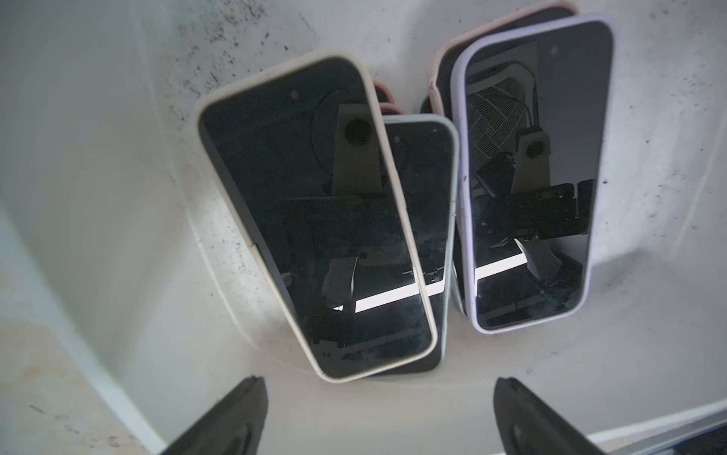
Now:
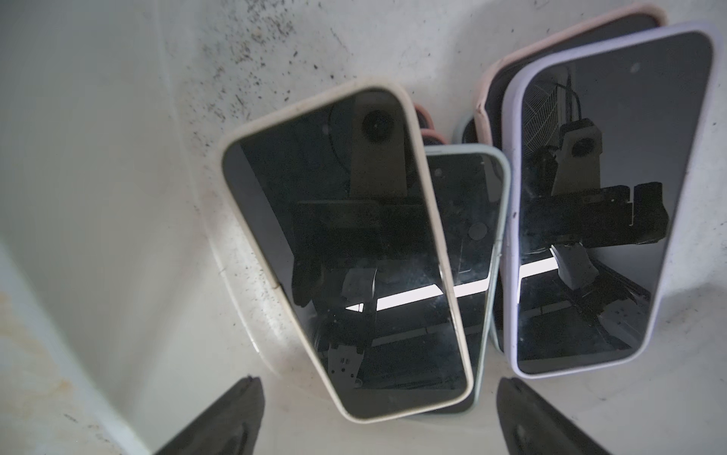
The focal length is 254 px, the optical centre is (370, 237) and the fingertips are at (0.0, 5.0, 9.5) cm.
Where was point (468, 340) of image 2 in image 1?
[432, 299]
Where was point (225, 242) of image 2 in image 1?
[201, 214]
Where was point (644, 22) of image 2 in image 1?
[561, 13]
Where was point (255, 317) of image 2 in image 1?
[232, 290]
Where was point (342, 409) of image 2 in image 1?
[319, 371]
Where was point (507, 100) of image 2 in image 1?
[454, 74]
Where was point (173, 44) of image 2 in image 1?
[149, 22]
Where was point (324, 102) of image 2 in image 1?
[291, 69]
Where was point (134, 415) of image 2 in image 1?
[124, 376]
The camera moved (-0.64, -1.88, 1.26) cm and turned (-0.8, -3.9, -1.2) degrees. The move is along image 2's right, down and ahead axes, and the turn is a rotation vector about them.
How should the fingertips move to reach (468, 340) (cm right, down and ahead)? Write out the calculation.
Same point in image 1: (432, 299)
Lens distortion: small
Corrected for the turn = (432, 299) rotated by (0.8, 3.9, 1.2) degrees = (449, 298)
Parallax in y = 298 − 340 = -42 px
Pixels from centre = 298 − 237 = 61 px
Depth = (focal length × move down − pixels from centre × move ahead) ÷ parallax = (254 × (-1.88) − 61 × 1.26) ÷ (-42) = (-477.52 − 76.86) ÷ (-42) = -554.38 ÷ (-42) = 13.2 cm
Right of the camera ≈ 5.1 cm
Down from the camera ≈ 4.9 cm
Offset = (right, down, depth) − fingertips = (5.1, 4.9, 13.2) − (0.0, 5.0, 9.5) = (5.1, -0.1, 3.7) cm
Between the fingers? no
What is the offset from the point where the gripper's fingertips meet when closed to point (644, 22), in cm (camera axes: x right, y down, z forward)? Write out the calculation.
Same point in image 1: (561, 13)
Lens distortion: small
Corrected for the turn = (561, 13) rotated by (0.8, 3.9, 1.2) degrees = (598, -2)
Parallax in x = 598 − 644 = -46 px
Pixels from centre = 598 − 370 = 228 px
Depth = (focal length × move right − pixels from centre × move ahead) ÷ parallax = (254 × (-0.64) − 228 × 1.26) ÷ (-46) = (-162.56 − 287.28) ÷ (-46) = -449.84 ÷ (-46) = 9.8 cm
Right of the camera ≈ 10.5 cm
Down from the camera ≈ -7.8 cm
Offset = (right, down, depth) − fingertips = (10.5, -7.8, 9.8) − (0.0, 5.0, 9.5) = (10.5, -12.8, 0.3) cm
Between the fingers? no
